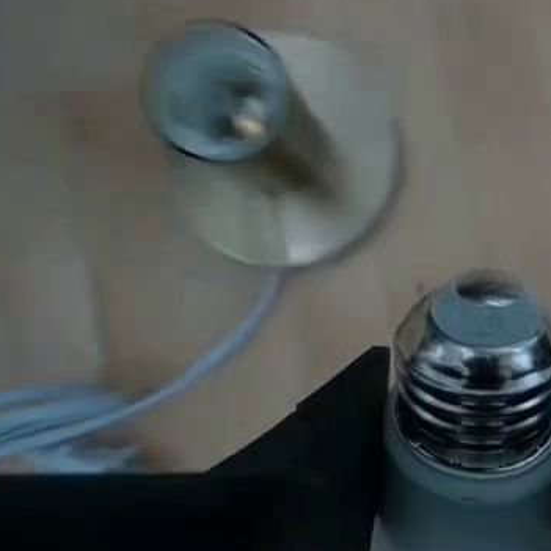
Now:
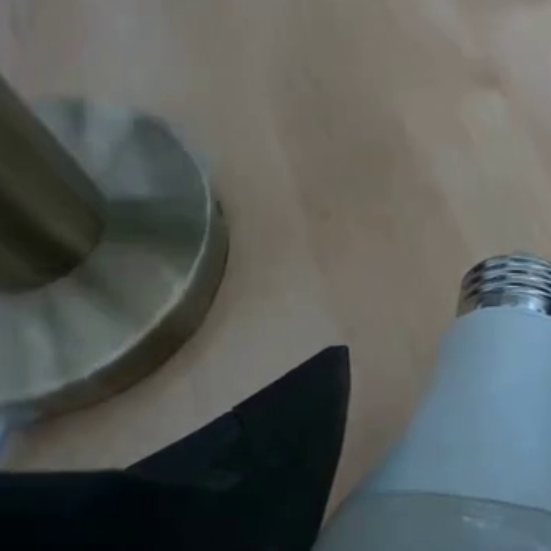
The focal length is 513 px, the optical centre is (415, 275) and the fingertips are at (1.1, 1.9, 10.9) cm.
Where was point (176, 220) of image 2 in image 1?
[374, 155]
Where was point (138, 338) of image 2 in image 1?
[349, 239]
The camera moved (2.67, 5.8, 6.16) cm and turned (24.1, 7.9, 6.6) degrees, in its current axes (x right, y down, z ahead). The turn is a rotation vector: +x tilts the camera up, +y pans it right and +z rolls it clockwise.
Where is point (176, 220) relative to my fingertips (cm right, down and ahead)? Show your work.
In image 1: (374, 155)
Lens distortion: small
Corrected for the turn = (374, 155) rotated by (-24.1, -7.9, -6.6) degrees = (300, 384)
Parallax in y = 384 − 220 = 164 px
Pixels from centre = 384 − 275 = 109 px
Depth = (focal length × move down − pixels from centre × move ahead) ÷ parallax = (513 × 5.8 − 109 × 6.16) ÷ 164 = (2975.4 − 671.44) ÷ 164 = 2303.96 ÷ 164 = 14.0 cm
Right of the camera = (x − centre x) × depth ÷ focal length = (176 − 415) × 14.0 ÷ 513 = -6.5 cm
Down from the camera = (y − centre y) × depth ÷ focal length = (220 − 275) × 14.0 ÷ 513 = -1.5 cm
Offset = (right, down, depth) − fingertips = (-6.5, -1.5, 14.0) − (1.1, 1.9, 10.9) = (-7.6, -3.4, 3.1) cm
Between the fingers? no
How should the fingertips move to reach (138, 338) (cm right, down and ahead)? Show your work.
In image 1: (349, 239)
Lens distortion: small
Corrected for the turn = (349, 239) rotated by (-24.1, -7.9, -6.6) degrees = (277, 478)
Parallax in y = 478 − 338 = 140 px
Pixels from centre = 478 − 275 = 203 px
Depth = (focal length × move down − pixels from centre × move ahead) ÷ parallax = (513 × 5.8 − 203 × 6.16) ÷ 140 = (2975.4 − 1250.48) ÷ 140 = 1724.92 ÷ 140 = 12.3 cm
Right of the camera = (x − centre x) × depth ÷ focal length = (138 − 415) × 12.3 ÷ 513 = -6.6 cm
Down from the camera = (y − centre y) × depth ÷ focal length = (338 − 275) × 12.3 ÷ 513 = 1.5 cm
Offset = (right, down, depth) − fingertips = (-6.6, 1.5, 12.3) − (1.1, 1.9, 10.9) = (-7.7, -0.4, 1.4) cm
Between the fingers? no
